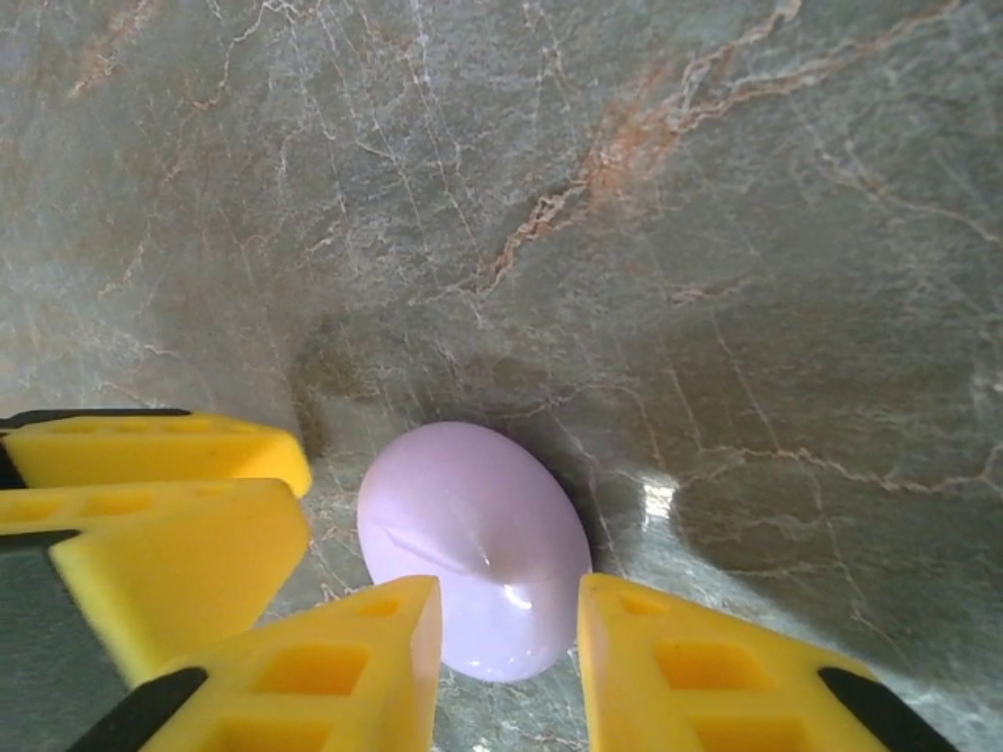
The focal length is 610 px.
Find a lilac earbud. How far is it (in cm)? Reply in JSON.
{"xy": [461, 508], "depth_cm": 10.1}
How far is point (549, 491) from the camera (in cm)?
10.4
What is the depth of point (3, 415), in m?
0.37
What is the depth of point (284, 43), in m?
0.12
